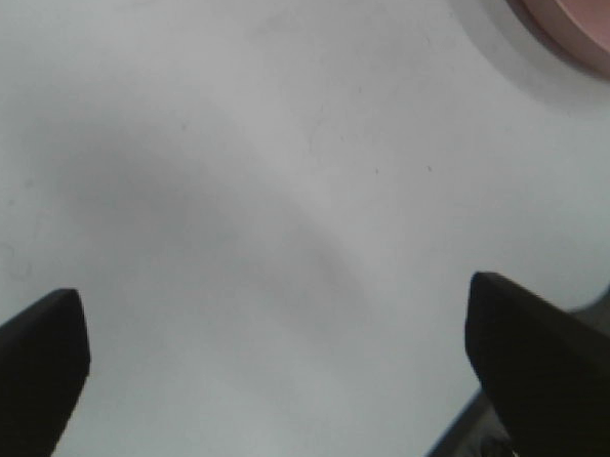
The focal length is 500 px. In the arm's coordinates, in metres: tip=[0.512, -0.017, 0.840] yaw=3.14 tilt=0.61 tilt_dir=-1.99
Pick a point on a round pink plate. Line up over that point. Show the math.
Round pink plate: at (561, 5)
Going straight down, the gripper lands at: (207, 308)
Offset right in the image ≈ 0.204 m
Offset up in the image ≈ 0.178 m
Image right, in the arm's axes = (cos(yaw), sin(yaw)) = (cos(3.14), sin(3.14)) = (-1.000, 0.002)
Image up, in the arm's axes = (-sin(yaw), cos(yaw)) = (-0.002, -1.000)
Move = offset right · image right + offset up · image up = 0.204 · (-1.000, 0.002) + 0.178 · (-0.002, -1.000) = (-0.204, -0.178) m
New position = tip + move = (0.512, -0.017) + (-0.204, -0.178) = (0.308, -0.195) m
Distance to move = √((-0.204)² + (-0.178)²) = 0.271 m
Lined up to begin with (within 0.02 m)? 0.271 ≥ 0.02, so no
